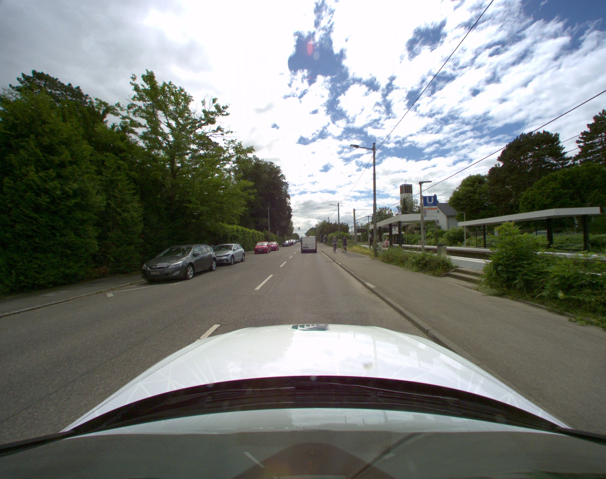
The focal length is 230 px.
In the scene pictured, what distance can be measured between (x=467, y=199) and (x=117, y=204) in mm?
52631

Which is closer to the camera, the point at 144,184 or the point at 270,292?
the point at 270,292

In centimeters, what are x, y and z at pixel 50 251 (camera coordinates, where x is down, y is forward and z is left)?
(46, 804, 910)

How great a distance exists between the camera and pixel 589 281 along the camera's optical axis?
160 inches

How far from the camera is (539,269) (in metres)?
4.92

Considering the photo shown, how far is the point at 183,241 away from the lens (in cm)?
1591

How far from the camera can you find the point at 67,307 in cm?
598

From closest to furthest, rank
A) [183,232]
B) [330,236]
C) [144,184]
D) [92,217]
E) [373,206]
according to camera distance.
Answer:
1. [92,217]
2. [144,184]
3. [183,232]
4. [373,206]
5. [330,236]

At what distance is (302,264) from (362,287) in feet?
23.8

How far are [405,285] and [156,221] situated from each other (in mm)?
14013

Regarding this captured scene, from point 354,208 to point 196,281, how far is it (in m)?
31.4

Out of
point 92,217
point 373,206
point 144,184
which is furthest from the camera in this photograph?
point 373,206

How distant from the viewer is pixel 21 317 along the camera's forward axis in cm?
529

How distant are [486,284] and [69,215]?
47.1ft

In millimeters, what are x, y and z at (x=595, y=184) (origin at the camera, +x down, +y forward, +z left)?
(-5602, 24032, -30570)

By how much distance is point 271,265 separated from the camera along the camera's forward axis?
13948 millimetres

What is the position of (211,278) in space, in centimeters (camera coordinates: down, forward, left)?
(175, 993, 418)

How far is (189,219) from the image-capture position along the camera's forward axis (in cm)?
1587

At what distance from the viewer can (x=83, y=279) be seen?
9.32 m

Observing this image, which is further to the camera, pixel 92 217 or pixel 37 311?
pixel 92 217

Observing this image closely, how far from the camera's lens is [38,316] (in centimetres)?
537

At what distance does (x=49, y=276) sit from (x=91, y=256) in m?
1.97

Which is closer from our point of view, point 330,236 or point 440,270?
point 440,270
